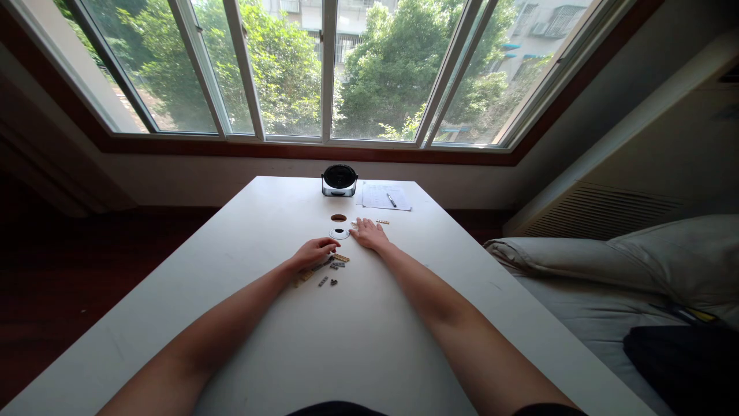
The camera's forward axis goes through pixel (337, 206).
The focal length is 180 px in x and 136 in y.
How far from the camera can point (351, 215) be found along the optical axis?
703 millimetres

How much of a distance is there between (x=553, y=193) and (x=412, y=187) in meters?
1.50

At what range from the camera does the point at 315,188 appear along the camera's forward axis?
94.9 centimetres

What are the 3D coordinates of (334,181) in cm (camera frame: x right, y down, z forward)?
(-1.4, -14.0, 76.0)

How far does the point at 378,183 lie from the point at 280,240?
0.67 meters

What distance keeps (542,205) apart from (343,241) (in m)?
1.96

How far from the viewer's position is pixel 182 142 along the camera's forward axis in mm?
1334

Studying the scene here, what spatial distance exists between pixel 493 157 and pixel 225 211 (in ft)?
6.83

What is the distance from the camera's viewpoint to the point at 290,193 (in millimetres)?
880

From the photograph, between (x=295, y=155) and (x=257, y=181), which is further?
(x=295, y=155)

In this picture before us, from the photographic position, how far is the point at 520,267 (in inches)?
36.98

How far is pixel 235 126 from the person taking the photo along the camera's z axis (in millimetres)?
6717

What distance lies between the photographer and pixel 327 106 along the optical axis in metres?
1.13

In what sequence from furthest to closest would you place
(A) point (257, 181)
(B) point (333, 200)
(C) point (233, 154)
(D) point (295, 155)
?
(D) point (295, 155), (C) point (233, 154), (A) point (257, 181), (B) point (333, 200)

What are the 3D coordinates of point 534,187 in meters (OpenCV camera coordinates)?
(2.115, -0.276, 1.926)

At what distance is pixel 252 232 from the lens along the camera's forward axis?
59.2cm

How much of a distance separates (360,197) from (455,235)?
0.41 metres

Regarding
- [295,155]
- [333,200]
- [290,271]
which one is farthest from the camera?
[295,155]

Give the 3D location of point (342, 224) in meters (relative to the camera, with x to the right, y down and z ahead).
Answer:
(0.020, 0.085, 0.645)

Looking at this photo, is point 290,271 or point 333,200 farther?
point 333,200

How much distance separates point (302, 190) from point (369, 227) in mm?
470

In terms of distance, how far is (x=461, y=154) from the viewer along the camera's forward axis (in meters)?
1.54
